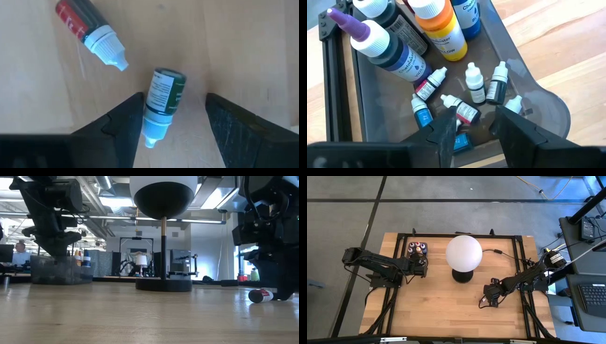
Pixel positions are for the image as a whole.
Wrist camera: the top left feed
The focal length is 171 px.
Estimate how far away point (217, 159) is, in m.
0.111
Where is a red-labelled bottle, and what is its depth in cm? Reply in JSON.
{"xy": [86, 22], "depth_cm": 8.9}
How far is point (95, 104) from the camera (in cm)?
11.2
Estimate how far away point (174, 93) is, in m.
0.089
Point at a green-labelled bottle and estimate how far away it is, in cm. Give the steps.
Location: (162, 101)
Opposite edges: (146, 105), (174, 112)
Apparent span = √((174 - 146)² + (112 - 105)²) = 29 px
Physical span ≈ 1.6 cm
Depth = focal length × physical span / apparent span = 171 × 1.6 / 29 = 9.4 cm
